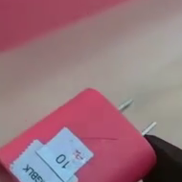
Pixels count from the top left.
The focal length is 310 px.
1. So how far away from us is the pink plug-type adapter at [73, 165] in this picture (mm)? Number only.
81
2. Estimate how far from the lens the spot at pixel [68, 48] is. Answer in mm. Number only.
157
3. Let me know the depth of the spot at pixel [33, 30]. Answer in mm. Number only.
151
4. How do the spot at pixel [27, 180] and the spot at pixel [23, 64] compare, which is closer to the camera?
spot at pixel [27, 180]
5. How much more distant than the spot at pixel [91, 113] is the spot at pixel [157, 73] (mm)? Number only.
86
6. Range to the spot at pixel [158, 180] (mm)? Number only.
92
